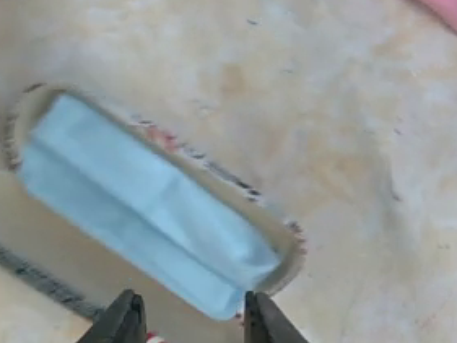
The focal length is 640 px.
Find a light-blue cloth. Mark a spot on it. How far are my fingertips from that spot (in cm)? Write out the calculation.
Where the fingertips would meet: pixel (196, 308), depth ≈ 14.9 cm
Light-blue cloth: pixel (88, 168), depth ≈ 31.2 cm
Forward = object depth - fingertip depth = 31.2 - 14.9 = 16.3 cm
Right of the fingertips ≈ -5.2 cm
Down from the fingertips ≈ -4.8 cm
Straight-line distance = √(forward² + right² + down²) = √(16.3² + (-5.2)² + (-4.8)²) = 17.8 cm
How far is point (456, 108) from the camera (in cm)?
39.6
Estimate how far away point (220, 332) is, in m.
0.330
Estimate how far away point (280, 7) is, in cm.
37.5
